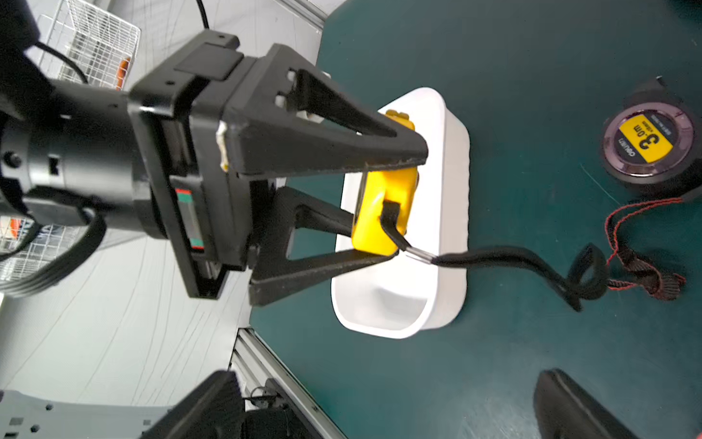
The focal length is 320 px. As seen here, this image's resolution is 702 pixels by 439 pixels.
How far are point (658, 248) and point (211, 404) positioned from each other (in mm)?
282

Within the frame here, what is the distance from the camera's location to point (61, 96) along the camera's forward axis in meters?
0.143

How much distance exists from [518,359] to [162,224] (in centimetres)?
27.7

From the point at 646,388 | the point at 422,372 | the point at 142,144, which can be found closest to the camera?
the point at 142,144

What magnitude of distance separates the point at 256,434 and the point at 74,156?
442mm

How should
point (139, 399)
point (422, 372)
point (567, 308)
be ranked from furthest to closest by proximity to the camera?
point (139, 399) → point (422, 372) → point (567, 308)

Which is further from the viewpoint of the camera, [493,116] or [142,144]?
[493,116]

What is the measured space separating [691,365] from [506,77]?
0.282 meters

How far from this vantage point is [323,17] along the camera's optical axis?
0.776m

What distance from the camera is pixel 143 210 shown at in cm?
14.6

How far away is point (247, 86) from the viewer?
0.132m

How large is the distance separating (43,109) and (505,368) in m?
0.333

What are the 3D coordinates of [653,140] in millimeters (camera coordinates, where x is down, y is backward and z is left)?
(-48, -195, -199)

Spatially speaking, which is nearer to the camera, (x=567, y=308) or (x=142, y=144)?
(x=142, y=144)

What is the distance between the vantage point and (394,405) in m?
0.362

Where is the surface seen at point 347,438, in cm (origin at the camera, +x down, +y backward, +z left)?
(25.9, -42.3, 0.3)

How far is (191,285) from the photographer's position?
0.165 meters

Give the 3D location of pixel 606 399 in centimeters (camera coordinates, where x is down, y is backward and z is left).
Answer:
(11.8, -21.7, -18.0)

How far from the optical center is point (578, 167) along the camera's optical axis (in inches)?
10.39

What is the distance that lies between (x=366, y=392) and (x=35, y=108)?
38.2cm

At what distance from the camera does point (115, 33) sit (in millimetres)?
566

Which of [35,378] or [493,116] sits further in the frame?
[35,378]

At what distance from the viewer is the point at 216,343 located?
74.4cm
